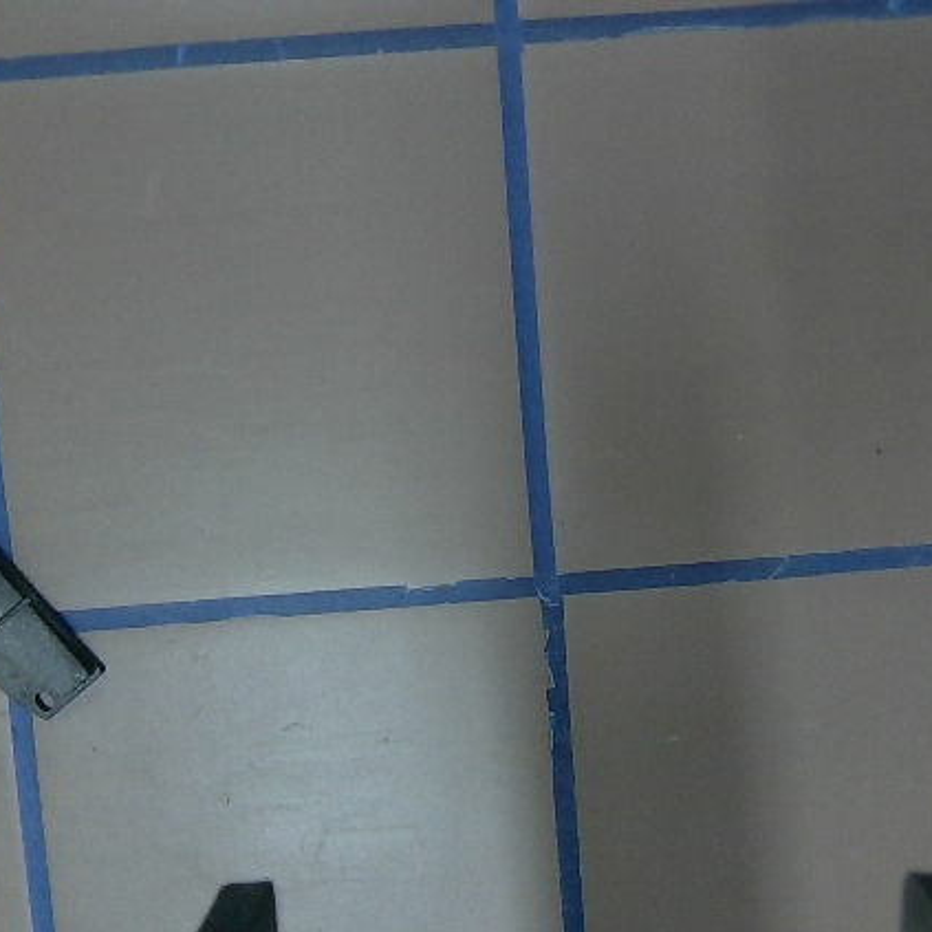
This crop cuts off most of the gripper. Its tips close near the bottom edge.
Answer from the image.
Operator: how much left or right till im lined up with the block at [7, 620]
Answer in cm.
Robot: 22.9 centimetres to the left.
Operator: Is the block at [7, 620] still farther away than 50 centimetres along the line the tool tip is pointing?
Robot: Nope.
